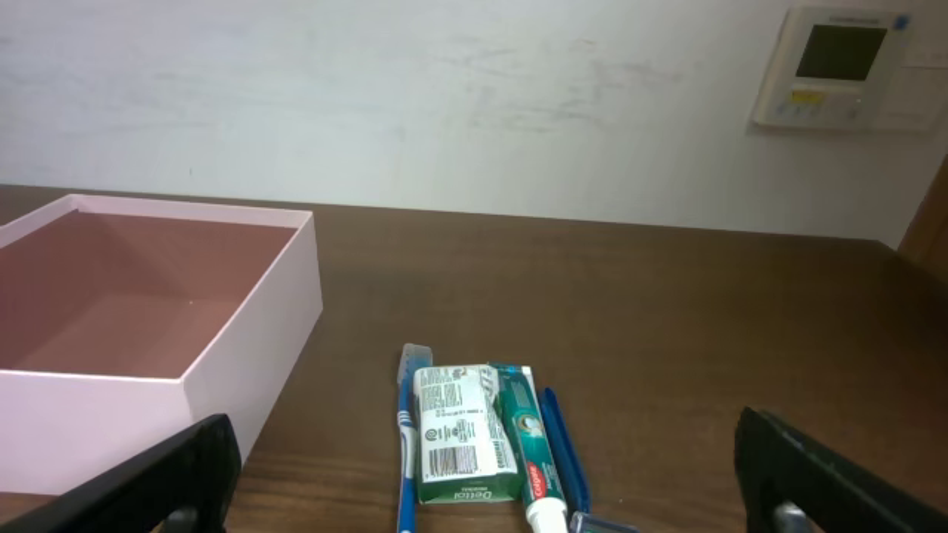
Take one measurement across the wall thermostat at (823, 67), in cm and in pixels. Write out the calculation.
Real size ≈ 14.5 cm
Edge pixels: (770, 63), (894, 74)
Size in the image = √((894 - 770)² + (74 - 63)²) = 124 px
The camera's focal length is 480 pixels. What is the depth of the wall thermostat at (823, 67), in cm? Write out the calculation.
Depth = focal length · real size / size in the image = 480 · 14.5 / 124 = 56.1 cm
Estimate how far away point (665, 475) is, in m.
0.292
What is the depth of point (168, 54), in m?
0.534
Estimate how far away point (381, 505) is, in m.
0.263
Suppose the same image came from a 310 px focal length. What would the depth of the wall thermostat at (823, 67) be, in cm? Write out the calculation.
Depth = focal length · real size / size in the image = 310 · 14.5 / 124 = 36.2 cm
